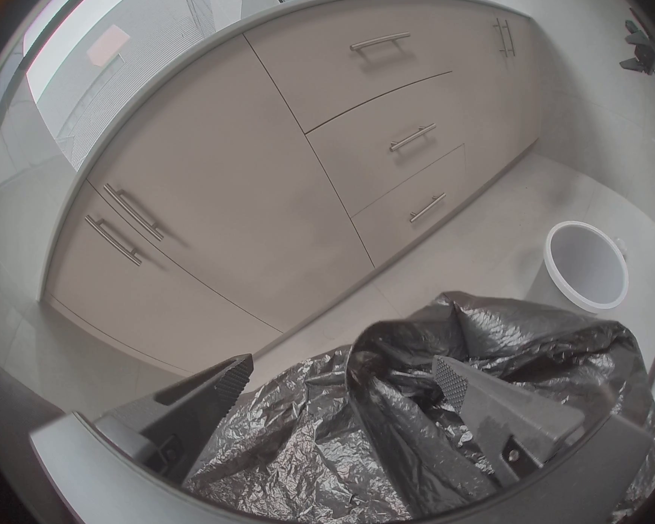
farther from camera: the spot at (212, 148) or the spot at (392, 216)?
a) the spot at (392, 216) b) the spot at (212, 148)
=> a)
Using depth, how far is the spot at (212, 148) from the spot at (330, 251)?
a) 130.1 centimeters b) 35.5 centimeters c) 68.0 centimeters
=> b)
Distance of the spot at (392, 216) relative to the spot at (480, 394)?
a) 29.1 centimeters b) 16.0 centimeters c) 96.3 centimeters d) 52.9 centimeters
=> d)
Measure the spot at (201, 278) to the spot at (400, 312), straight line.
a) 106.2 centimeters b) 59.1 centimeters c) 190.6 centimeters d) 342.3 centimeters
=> b)
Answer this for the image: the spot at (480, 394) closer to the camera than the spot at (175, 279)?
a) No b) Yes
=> b)
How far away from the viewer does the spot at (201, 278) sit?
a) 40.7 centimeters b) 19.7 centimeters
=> a)
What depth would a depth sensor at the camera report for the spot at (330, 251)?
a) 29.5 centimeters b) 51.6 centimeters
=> b)
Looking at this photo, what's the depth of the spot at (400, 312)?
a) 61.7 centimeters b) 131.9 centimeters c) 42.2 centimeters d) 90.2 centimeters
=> a)
